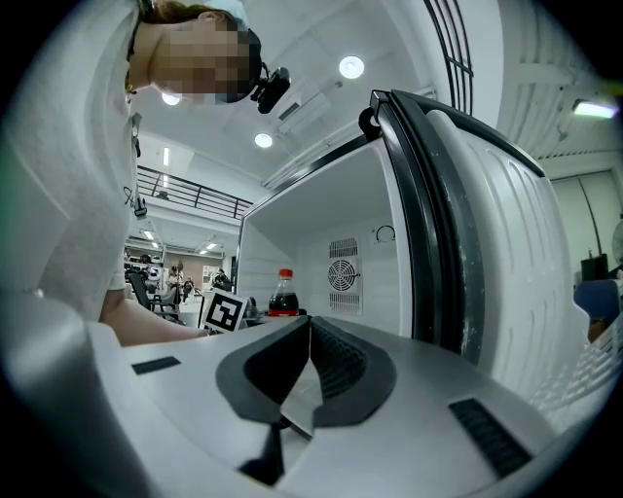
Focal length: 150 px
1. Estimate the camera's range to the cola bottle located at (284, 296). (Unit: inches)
10.9in
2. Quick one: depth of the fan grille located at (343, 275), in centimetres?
38.3cm
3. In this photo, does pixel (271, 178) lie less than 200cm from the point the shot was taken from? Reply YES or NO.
NO
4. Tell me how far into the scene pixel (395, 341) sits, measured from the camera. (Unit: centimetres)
6.4cm
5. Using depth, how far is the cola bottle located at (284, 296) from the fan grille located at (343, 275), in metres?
0.174m
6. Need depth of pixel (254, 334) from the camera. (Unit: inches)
3.0in
